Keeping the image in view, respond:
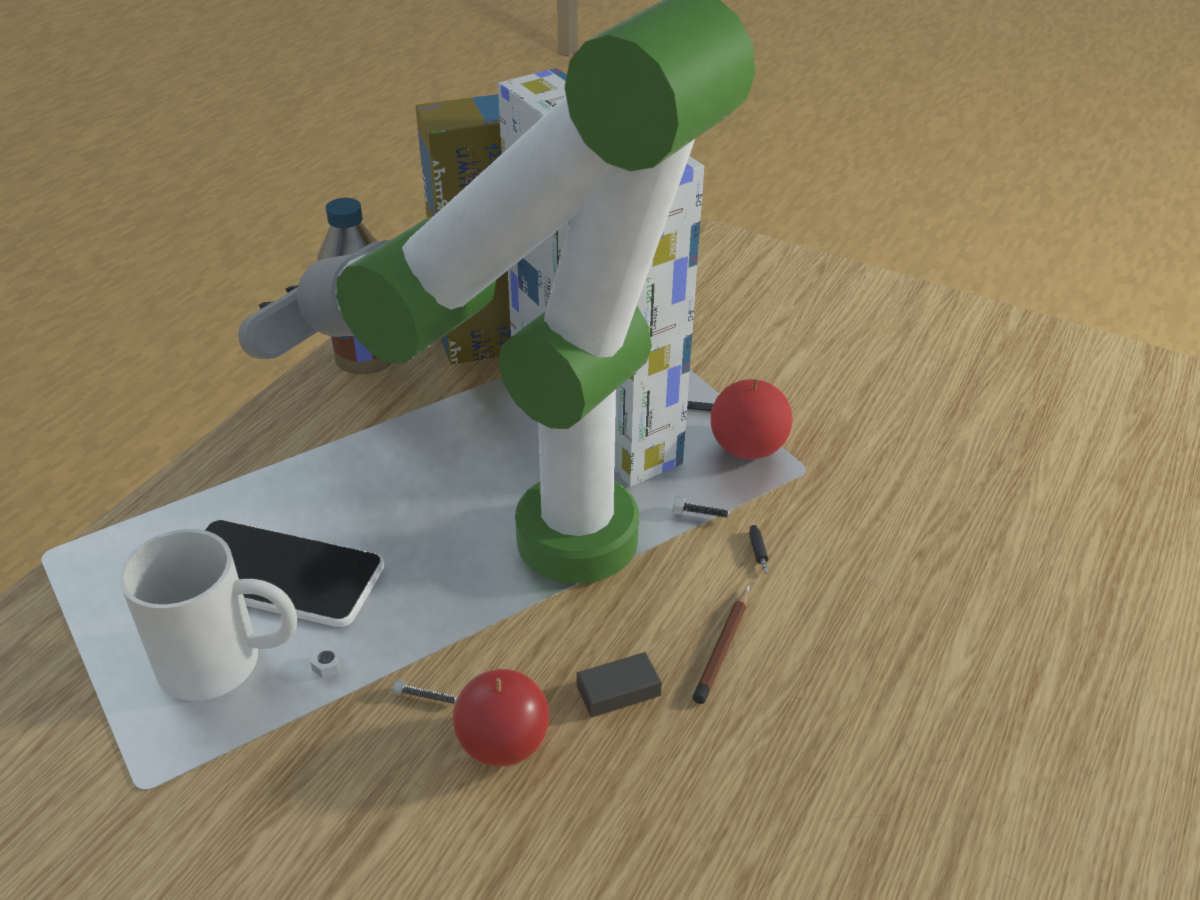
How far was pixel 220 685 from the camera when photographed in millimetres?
802

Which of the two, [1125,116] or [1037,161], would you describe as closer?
[1037,161]

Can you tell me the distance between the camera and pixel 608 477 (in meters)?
0.856

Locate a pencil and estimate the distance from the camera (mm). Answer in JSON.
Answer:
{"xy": [720, 649], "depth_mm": 832}

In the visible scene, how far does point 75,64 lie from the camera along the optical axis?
355.6cm

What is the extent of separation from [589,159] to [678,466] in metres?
0.388

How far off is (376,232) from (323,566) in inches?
80.85

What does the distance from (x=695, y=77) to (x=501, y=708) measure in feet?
1.293

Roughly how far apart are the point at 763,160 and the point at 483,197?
2.545m

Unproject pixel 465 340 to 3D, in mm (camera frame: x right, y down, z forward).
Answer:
(-125, -102, 1085)

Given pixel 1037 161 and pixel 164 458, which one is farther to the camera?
pixel 1037 161

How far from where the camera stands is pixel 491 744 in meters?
0.733

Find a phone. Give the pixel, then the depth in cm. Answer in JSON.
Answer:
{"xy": [302, 571], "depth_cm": 88.5}

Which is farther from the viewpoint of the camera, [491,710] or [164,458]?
[164,458]

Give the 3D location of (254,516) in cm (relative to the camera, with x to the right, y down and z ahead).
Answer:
(-27.8, 5.3, 94.1)

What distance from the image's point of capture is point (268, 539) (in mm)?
910

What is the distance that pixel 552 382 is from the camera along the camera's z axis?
77.0 centimetres

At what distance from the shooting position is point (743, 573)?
90.0 centimetres

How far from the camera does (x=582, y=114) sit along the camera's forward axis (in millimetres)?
632
